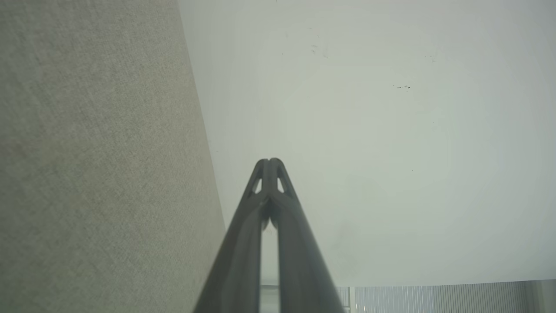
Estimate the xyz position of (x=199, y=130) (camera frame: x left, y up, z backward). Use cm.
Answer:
(13.3, 3.3, -36.9)

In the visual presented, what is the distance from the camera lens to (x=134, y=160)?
7.97 inches

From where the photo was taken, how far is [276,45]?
492 millimetres

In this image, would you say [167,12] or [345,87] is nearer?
[167,12]

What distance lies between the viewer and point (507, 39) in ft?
1.46

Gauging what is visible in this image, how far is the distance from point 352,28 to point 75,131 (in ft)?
1.70

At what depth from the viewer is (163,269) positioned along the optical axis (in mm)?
251

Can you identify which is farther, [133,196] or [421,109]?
[421,109]

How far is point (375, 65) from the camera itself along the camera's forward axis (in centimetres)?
49.7

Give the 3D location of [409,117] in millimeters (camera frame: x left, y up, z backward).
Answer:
(-345, 84, -544)

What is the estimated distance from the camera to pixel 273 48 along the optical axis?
1.621 ft

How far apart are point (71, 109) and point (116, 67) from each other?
0.06 m

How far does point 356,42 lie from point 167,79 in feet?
1.36

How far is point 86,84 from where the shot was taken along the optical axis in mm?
151

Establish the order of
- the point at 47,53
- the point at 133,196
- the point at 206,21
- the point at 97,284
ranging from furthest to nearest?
the point at 206,21, the point at 133,196, the point at 97,284, the point at 47,53

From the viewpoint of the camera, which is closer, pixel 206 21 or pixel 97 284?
pixel 97 284

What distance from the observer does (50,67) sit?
125 millimetres

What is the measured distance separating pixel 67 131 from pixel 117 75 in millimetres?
67

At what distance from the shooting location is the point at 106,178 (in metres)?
0.17

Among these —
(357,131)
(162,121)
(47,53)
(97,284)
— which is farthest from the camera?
(357,131)

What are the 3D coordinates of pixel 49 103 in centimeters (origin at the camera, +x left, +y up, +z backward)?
(14.2, 2.9, -12.6)

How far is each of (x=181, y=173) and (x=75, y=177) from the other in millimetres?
155

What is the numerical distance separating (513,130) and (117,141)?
837 millimetres
